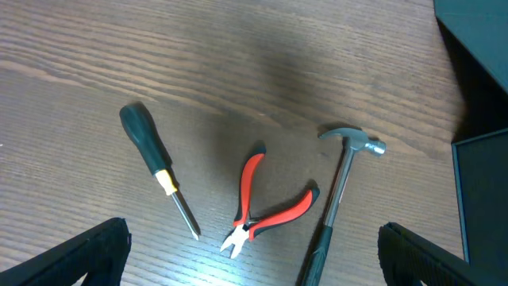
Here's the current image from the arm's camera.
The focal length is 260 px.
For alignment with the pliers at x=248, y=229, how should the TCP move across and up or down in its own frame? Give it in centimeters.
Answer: 1 centimeter left, 11 centimeters down.
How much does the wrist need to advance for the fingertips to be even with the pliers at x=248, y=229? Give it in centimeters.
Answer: 11 centimeters.
